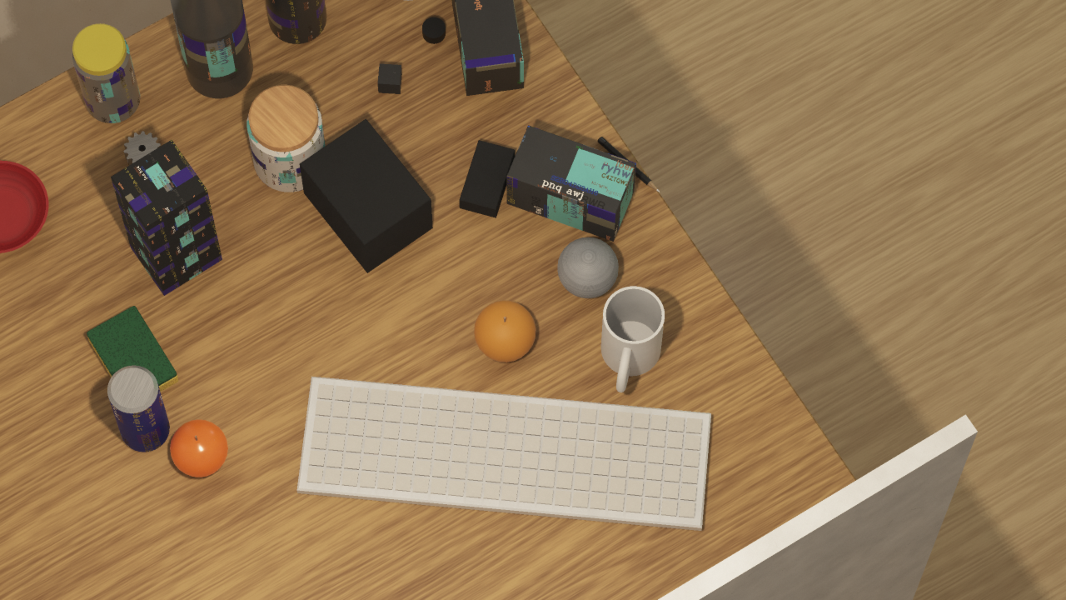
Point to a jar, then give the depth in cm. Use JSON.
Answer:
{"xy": [283, 135], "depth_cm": 364.2}

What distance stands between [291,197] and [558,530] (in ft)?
1.592

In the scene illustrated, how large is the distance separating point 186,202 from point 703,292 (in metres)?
0.584

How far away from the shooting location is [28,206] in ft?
12.260

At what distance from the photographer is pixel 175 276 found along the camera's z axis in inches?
144.75

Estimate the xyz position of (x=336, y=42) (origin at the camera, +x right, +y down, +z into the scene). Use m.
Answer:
(-0.221, -0.291, 3.817)

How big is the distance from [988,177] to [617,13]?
54.0 cm

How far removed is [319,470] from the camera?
3.614m

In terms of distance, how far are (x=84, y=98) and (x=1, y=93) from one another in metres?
0.675

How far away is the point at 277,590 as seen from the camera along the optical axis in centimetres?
358.3

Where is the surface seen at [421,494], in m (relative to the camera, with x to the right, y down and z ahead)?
(-0.119, 0.208, 3.608)

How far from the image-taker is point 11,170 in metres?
3.738

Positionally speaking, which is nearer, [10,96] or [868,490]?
[868,490]

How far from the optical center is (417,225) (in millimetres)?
3696

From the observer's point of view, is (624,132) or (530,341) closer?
(530,341)

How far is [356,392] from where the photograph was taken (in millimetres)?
3646

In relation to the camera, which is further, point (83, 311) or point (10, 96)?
point (10, 96)

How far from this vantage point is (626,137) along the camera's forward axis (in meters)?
4.462

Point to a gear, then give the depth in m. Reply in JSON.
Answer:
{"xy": [140, 147], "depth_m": 3.752}
